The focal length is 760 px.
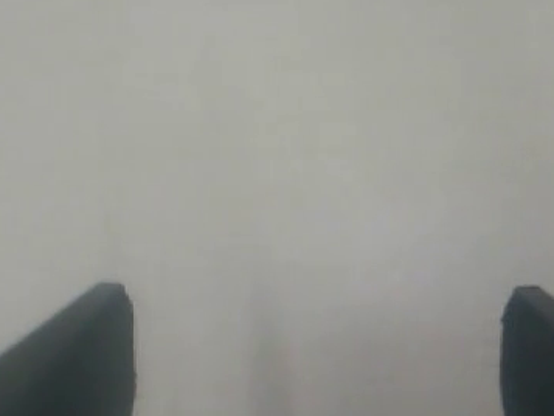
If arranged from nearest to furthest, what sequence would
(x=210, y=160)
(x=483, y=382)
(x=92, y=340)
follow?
(x=92, y=340) → (x=483, y=382) → (x=210, y=160)

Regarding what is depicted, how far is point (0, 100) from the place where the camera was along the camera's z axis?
0.835ft

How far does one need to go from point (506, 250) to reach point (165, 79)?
11.8cm

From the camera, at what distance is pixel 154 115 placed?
0.243 m

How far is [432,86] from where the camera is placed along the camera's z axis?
22.7 cm

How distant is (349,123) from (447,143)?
0.030 meters

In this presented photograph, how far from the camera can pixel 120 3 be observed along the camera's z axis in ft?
0.835

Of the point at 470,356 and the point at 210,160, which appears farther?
the point at 210,160

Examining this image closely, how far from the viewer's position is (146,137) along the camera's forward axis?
242 mm

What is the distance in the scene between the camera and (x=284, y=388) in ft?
0.712

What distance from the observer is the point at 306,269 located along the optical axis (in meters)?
0.223

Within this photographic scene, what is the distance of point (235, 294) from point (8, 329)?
0.069 metres

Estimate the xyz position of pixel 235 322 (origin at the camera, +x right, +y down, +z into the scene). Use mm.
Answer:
(-12, 33, 224)

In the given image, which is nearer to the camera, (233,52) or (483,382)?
(483,382)

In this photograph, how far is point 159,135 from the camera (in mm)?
241

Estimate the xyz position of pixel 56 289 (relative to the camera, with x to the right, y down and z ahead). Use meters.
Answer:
(-0.065, 0.024, 0.236)

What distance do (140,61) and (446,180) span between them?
106mm

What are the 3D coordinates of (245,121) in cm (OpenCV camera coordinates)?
(-1.0, -2.7, 23.7)

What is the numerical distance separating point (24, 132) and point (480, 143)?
144mm

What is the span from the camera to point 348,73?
0.234 m

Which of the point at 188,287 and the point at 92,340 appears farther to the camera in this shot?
the point at 188,287

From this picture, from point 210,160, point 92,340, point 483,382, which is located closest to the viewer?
point 92,340

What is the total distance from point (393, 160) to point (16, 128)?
0.121m
